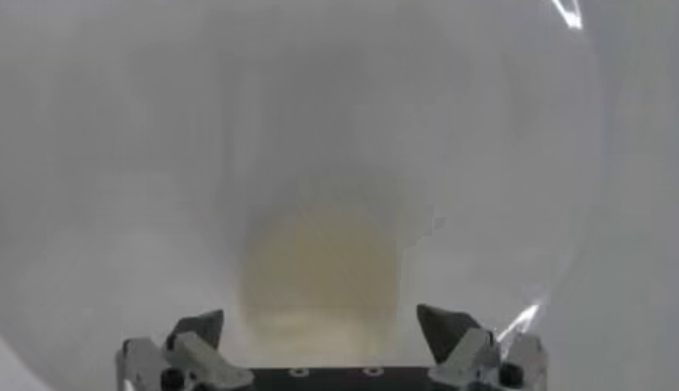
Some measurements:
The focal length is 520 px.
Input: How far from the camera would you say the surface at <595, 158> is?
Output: I'd estimate 308 mm.
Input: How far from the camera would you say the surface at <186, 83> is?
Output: I'd estimate 230 mm.
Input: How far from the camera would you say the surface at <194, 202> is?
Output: I'd estimate 236 mm.
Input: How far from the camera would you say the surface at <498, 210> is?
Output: I'd estimate 291 mm.
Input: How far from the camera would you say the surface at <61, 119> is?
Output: I'd estimate 212 mm.
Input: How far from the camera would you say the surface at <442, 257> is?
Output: I'd estimate 283 mm.
